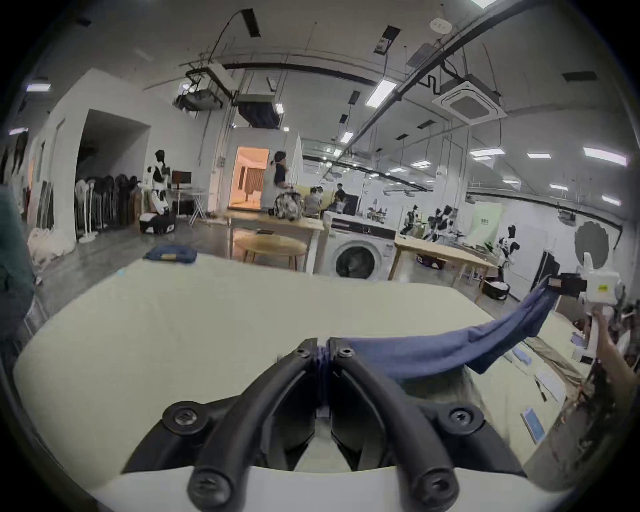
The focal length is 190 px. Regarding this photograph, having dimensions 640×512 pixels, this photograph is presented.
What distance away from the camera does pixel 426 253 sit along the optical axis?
5.397 feet

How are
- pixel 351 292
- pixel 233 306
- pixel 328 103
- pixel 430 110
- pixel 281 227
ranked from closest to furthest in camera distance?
pixel 233 306 < pixel 351 292 < pixel 281 227 < pixel 430 110 < pixel 328 103

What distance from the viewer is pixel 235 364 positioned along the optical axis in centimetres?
38.0

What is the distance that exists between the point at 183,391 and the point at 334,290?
2.421 ft

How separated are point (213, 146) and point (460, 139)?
855.2 centimetres

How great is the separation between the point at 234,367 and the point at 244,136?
688.6 centimetres

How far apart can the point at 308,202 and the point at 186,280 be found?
5496mm

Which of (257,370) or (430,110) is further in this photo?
(430,110)

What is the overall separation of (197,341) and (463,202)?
316.37 inches

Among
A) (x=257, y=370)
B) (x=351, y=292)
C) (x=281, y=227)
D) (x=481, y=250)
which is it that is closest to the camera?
(x=257, y=370)

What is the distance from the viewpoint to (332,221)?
1.490 meters

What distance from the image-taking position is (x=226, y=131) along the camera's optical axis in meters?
4.827

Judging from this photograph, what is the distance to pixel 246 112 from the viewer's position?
4.083 m

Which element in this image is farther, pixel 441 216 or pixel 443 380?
pixel 441 216

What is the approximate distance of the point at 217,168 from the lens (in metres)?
5.077

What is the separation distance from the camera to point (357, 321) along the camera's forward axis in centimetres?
67.6

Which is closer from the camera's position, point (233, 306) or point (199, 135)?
point (233, 306)

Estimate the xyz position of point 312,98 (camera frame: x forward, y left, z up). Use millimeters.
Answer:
(5919, 312, 6370)

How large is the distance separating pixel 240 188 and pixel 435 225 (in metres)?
6.168

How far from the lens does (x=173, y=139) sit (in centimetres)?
342.0

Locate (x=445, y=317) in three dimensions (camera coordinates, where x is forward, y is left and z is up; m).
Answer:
(0.780, -0.621, -0.302)

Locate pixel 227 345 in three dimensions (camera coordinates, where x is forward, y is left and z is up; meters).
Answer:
(0.427, 0.243, -0.235)

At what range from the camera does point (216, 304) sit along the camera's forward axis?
1.889ft
